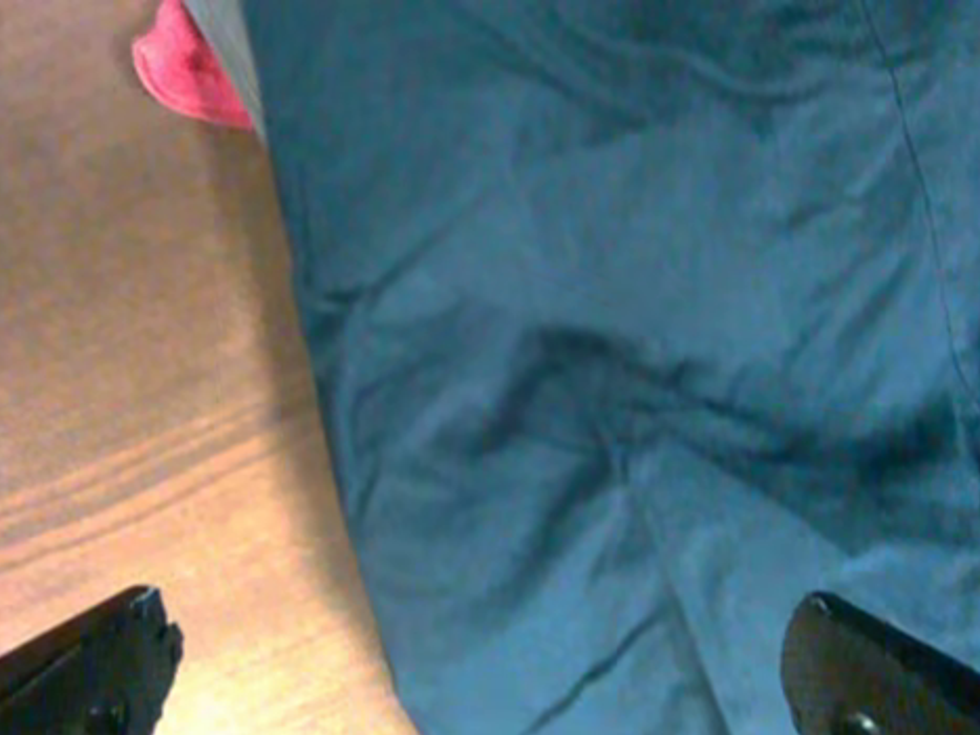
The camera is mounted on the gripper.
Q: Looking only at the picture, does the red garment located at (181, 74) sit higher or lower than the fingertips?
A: Higher.
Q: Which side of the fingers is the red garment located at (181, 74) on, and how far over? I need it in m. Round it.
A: 0.11 meters left.
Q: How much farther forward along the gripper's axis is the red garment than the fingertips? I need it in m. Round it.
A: 0.20 meters.
